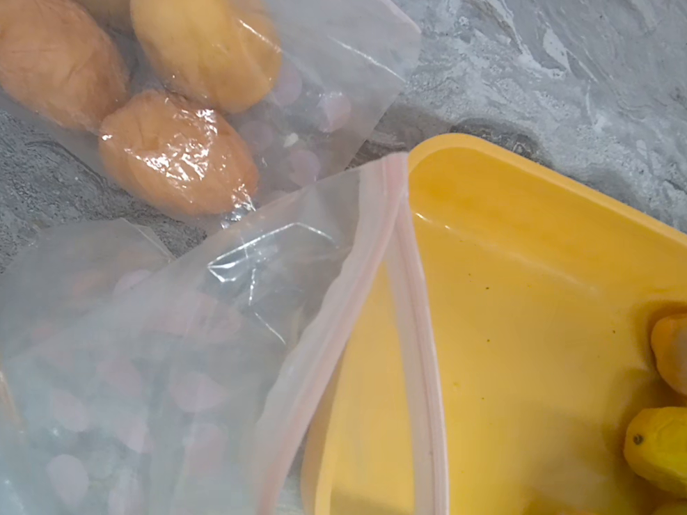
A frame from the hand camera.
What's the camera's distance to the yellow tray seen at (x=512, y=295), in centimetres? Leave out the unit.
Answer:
37
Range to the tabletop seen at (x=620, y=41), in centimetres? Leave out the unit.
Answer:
46
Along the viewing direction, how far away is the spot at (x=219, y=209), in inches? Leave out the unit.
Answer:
10
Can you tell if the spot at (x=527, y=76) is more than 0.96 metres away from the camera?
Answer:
No.
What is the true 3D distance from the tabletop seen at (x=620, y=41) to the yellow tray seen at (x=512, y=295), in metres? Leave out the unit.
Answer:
0.25
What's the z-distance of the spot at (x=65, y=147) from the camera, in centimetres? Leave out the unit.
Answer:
26
